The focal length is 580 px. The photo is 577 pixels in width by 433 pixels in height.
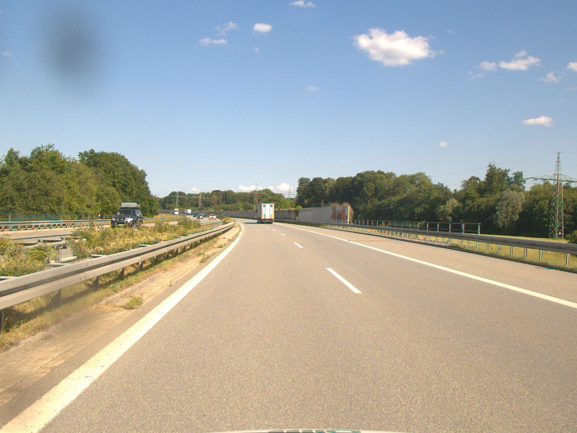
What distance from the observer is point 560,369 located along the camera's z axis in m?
5.99

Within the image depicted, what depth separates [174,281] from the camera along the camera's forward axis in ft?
45.9

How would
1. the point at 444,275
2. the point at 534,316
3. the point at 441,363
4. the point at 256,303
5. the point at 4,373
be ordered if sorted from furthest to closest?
the point at 444,275
the point at 256,303
the point at 534,316
the point at 441,363
the point at 4,373

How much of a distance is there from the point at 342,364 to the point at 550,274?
11810mm

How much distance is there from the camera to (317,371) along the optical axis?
19.1 feet

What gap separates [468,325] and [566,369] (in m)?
2.40

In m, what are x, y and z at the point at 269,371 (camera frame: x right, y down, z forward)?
(-0.19, 1.47, 5.81)

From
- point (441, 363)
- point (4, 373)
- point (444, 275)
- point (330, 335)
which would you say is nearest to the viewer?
point (4, 373)

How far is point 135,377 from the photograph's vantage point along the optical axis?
18.4ft

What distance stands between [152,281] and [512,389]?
1020cm

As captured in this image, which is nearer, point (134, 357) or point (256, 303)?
point (134, 357)

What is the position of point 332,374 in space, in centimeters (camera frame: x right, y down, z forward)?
(43, 148, 574)

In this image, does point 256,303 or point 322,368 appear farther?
point 256,303

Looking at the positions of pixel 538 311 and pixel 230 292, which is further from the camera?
pixel 230 292

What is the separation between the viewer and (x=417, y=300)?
10.8 metres

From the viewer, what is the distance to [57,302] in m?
8.92

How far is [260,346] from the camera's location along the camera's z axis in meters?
6.98

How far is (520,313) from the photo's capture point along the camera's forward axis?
9.51 meters

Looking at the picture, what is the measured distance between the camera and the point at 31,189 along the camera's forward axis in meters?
68.0

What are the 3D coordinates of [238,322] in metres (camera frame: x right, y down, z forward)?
(-0.71, 1.46, 8.40)

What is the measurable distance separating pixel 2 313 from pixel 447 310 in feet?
22.0

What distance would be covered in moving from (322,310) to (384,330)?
1875 millimetres

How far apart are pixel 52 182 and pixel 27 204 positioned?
12.5ft
